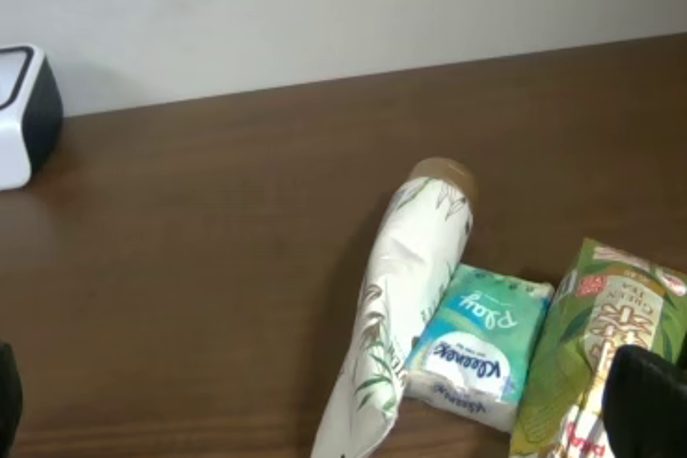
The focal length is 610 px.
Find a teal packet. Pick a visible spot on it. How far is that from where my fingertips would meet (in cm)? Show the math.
Where the fingertips would meet: pixel (307, 374), depth ≈ 9.5 cm
Teal packet: pixel (473, 349), depth ≈ 26.8 cm
Ahead = object depth - fingertip depth = 26.8 - 9.5 = 17.3 cm
Right of the fingertips ≈ 7.3 cm
Down from the fingertips ≈ 5.2 cm
Distance = sqrt(ahead^2 + right^2 + down^2) = sqrt(17.3^2 + 7.3^2 + 5.2^2) = 19.5 cm
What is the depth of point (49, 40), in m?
0.594
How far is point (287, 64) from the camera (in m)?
0.621
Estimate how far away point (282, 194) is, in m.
0.455
